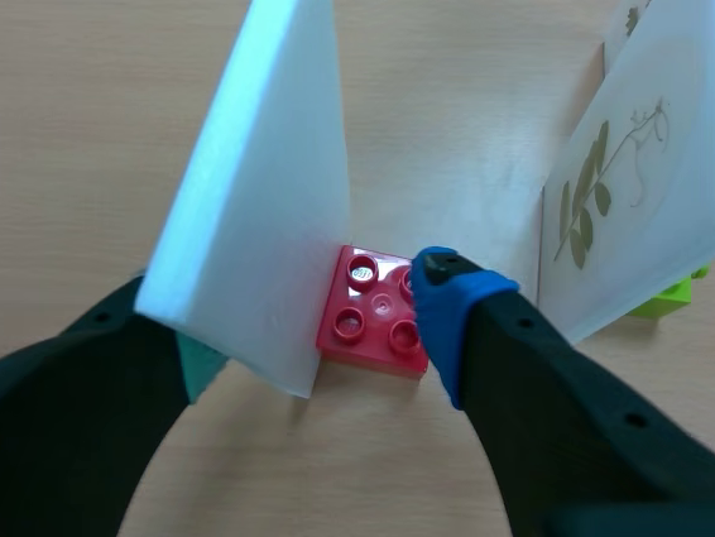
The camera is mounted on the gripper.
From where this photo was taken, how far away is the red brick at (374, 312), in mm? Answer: 155 mm.
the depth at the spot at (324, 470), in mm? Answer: 151 mm.
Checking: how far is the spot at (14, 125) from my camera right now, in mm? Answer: 208 mm.
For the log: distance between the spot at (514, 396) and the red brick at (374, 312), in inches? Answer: 3.4 in.
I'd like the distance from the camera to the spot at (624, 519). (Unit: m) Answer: 0.037 m.
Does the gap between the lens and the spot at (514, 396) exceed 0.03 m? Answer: Yes.
